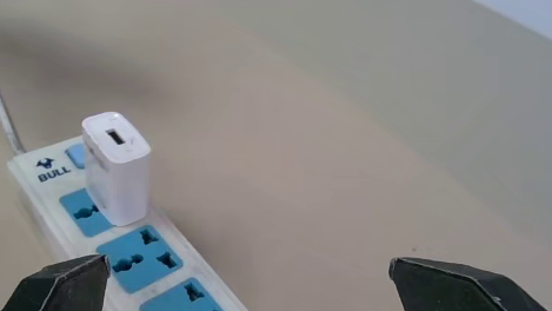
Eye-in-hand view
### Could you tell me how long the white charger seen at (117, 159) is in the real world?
6.0 cm.

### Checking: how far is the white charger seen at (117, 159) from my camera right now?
22.2 cm.

